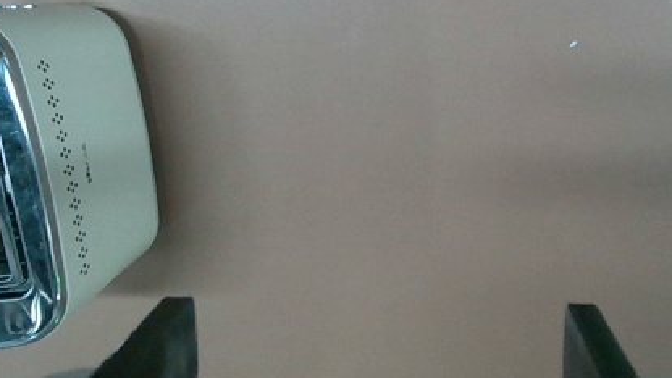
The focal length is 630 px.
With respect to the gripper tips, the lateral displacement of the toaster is 26.5 cm to the left.
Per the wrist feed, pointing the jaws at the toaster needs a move up.
